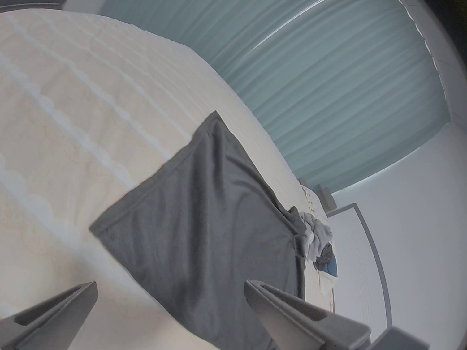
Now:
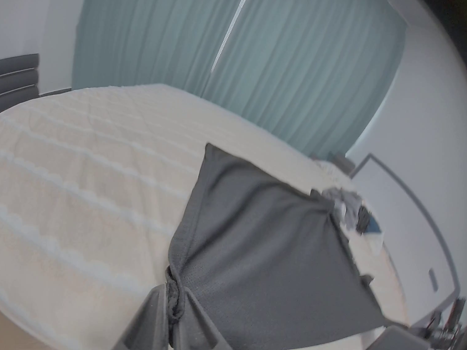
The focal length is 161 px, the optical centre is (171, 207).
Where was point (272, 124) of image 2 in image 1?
[276, 134]
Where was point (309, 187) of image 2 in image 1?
[289, 203]
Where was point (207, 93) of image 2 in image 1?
[229, 78]
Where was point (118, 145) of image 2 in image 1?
[107, 71]
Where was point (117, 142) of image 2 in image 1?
[108, 68]
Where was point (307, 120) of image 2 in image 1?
[312, 147]
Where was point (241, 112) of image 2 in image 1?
[254, 110]
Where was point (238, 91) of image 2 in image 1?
[260, 89]
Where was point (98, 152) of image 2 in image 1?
[82, 68]
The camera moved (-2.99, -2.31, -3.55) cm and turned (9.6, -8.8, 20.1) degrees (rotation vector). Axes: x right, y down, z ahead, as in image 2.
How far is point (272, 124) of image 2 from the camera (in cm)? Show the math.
Same point in image 1: (276, 134)
Lens distortion: too large to triangulate
Depth ≈ 129.4 cm
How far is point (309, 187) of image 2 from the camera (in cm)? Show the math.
Same point in image 1: (289, 203)
Lens distortion: too large to triangulate
Depth ≈ 51.6 cm
